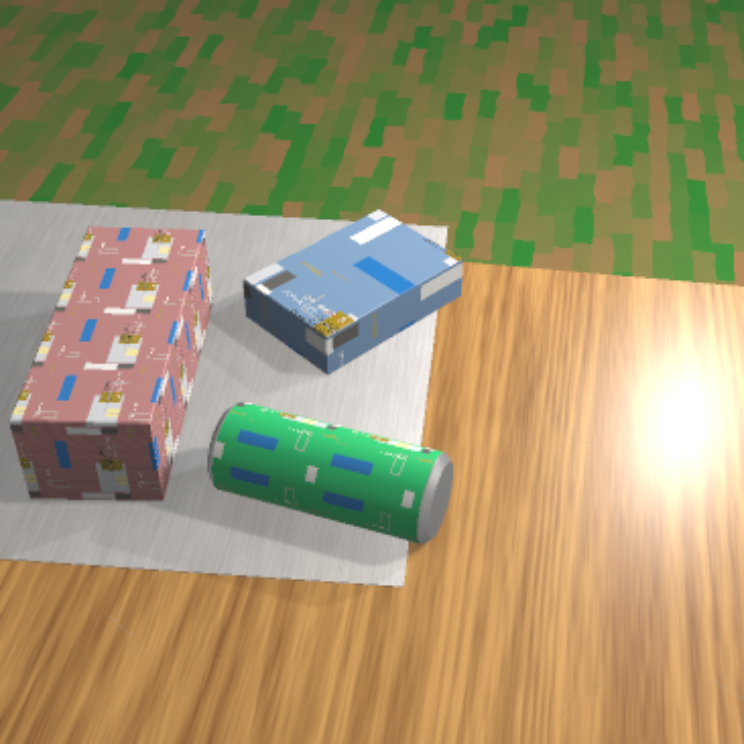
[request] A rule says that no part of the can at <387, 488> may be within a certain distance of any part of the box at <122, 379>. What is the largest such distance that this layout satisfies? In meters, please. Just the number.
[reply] 0.028
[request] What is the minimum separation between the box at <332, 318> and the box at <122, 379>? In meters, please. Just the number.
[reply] 0.025
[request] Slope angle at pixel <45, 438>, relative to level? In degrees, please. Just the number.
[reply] 90
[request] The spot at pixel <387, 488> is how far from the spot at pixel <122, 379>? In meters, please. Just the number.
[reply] 0.169
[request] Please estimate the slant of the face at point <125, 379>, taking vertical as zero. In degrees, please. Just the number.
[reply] 90
